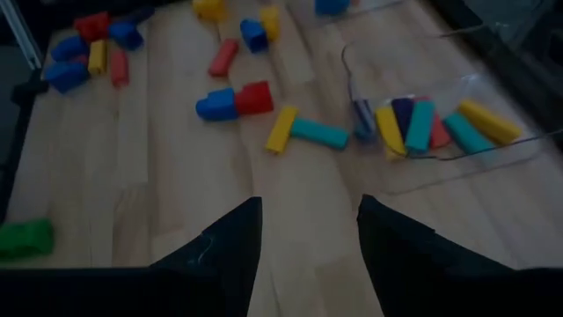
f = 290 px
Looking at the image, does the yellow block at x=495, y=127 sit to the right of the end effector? yes
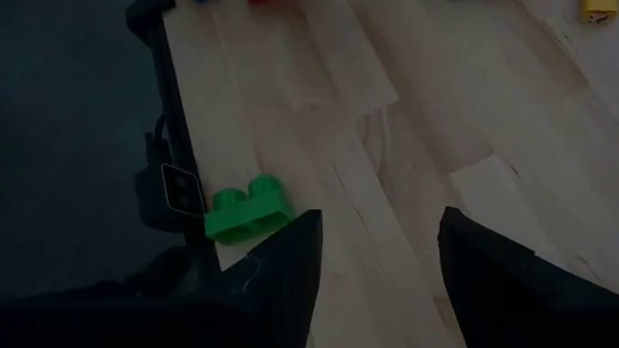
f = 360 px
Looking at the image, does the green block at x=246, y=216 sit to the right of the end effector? no
